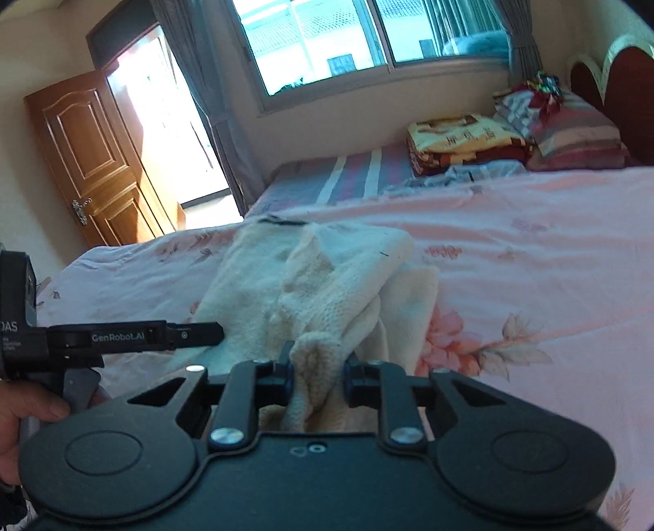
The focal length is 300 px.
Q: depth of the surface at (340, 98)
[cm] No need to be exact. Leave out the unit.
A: 158
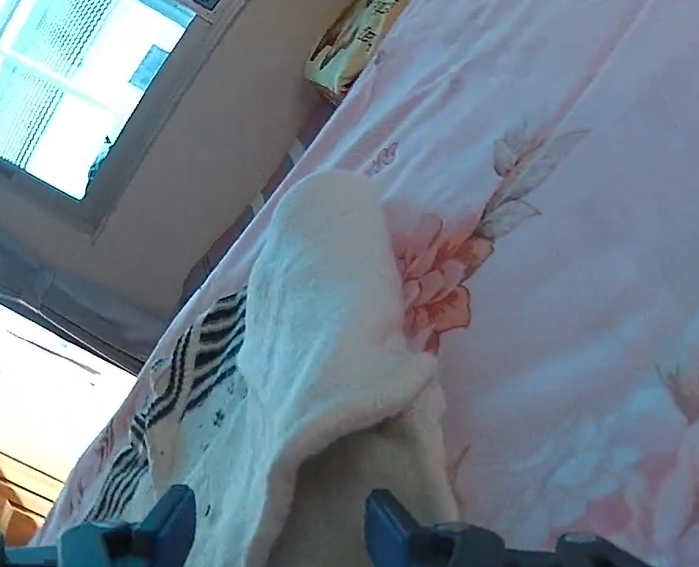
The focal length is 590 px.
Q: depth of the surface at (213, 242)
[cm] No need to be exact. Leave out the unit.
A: 200
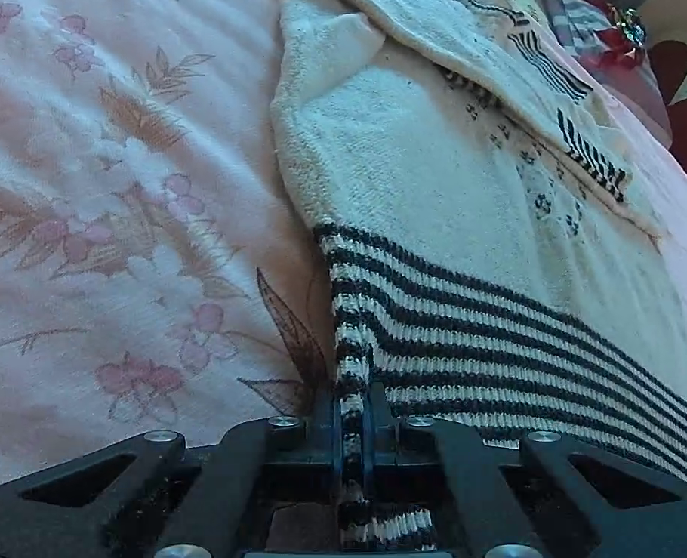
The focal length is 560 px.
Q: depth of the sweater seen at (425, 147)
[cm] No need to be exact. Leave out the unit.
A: 29
